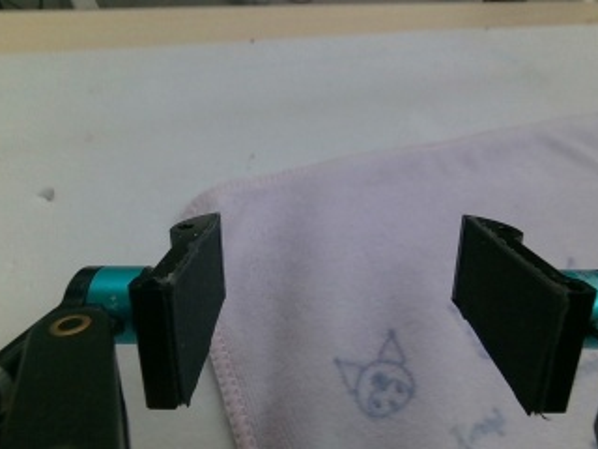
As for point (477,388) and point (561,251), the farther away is point (561,251).
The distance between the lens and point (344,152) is 0.204 metres.
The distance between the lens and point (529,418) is 0.143 metres.
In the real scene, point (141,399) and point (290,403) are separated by 0.046 metres, point to point.
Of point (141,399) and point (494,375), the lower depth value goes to point (141,399).
